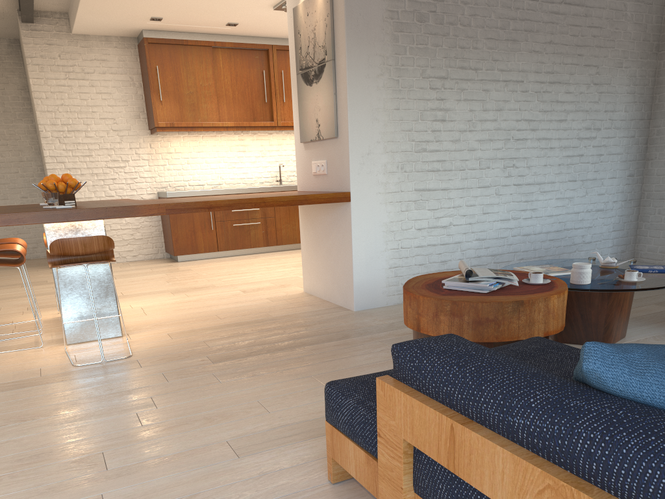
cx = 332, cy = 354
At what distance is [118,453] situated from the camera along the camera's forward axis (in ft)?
7.65

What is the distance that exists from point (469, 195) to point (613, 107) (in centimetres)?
178

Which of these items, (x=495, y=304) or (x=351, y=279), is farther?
(x=351, y=279)

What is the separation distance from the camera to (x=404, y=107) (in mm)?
4260

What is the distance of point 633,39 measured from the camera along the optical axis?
5.11 meters

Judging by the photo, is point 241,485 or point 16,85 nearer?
point 241,485

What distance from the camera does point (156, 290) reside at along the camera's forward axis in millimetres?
5734

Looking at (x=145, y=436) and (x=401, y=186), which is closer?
(x=145, y=436)

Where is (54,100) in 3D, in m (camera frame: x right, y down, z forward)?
(-3.44, -3.15, 7.01)

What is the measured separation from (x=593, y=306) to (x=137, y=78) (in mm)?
6604

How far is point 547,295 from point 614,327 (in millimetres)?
868

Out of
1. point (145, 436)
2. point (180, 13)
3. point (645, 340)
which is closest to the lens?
point (145, 436)

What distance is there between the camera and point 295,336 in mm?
3899

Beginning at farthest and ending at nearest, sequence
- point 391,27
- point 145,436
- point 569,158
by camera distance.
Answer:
point 569,158 → point 391,27 → point 145,436

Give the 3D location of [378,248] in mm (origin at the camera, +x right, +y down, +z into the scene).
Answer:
(367, -841, 4473)

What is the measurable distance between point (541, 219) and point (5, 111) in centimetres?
753

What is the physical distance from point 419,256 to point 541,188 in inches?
55.2

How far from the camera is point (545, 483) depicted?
1017 millimetres

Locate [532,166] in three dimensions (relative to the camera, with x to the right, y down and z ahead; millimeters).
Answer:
(1757, -1657, 4964)

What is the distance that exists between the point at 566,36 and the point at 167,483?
16.0ft

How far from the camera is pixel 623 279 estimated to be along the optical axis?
10.5ft

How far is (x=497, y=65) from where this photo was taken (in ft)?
14.9

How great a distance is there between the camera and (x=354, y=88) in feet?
13.3
